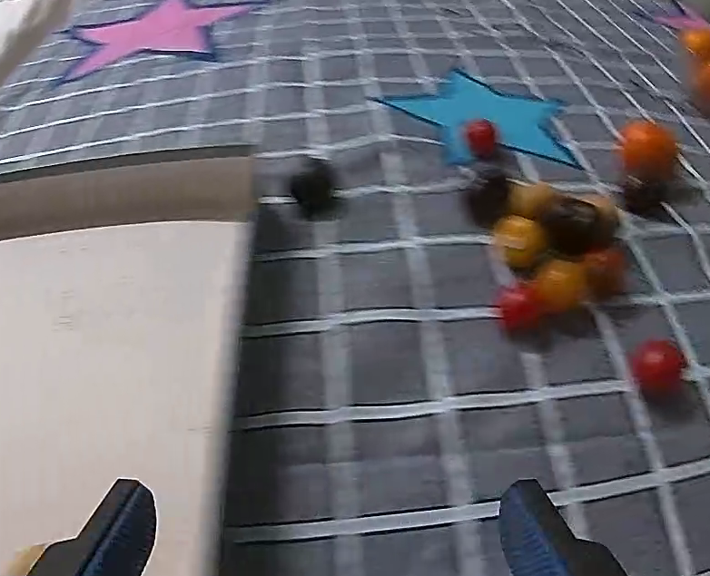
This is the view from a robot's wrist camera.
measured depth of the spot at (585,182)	30 centimetres
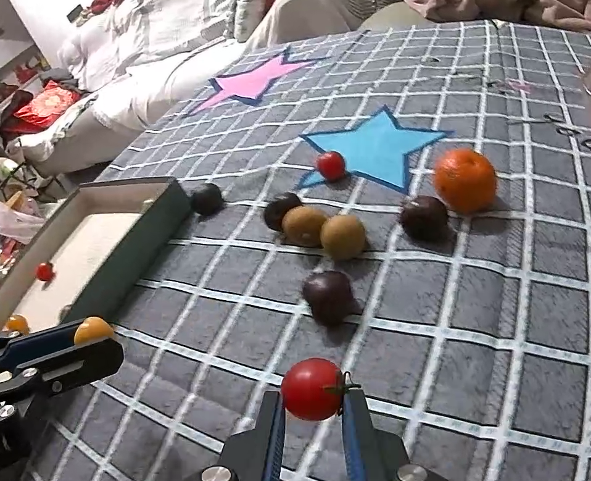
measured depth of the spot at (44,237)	38 centimetres
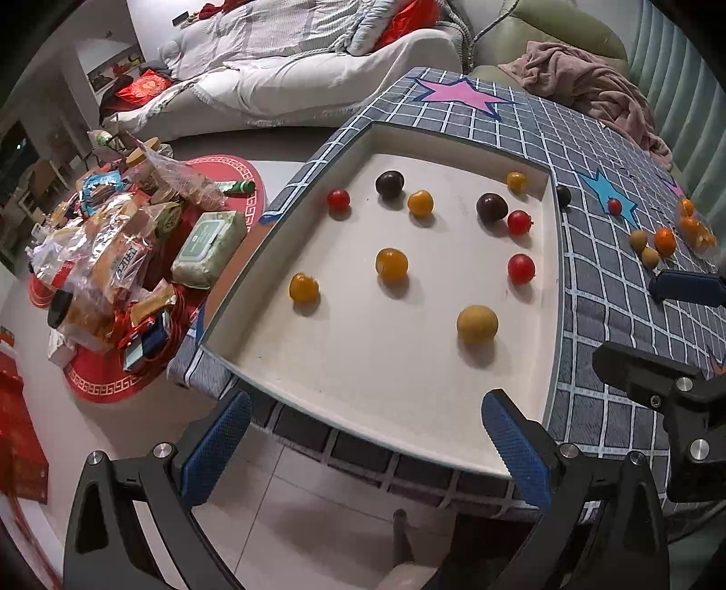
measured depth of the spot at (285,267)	21 centimetres
